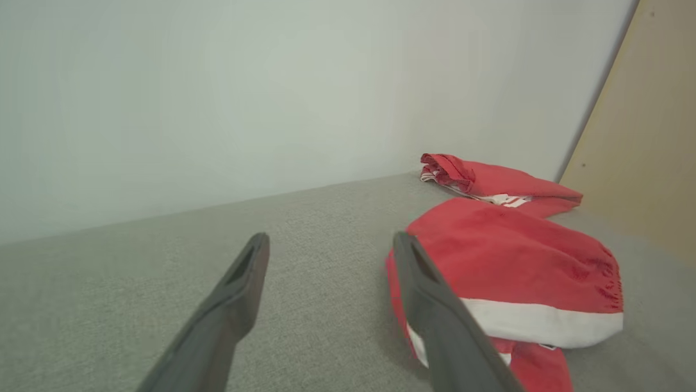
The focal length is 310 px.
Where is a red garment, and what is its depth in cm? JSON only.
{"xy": [501, 185], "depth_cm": 43.7}
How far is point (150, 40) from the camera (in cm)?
39.4
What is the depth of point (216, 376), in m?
0.070
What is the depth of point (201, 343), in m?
0.069
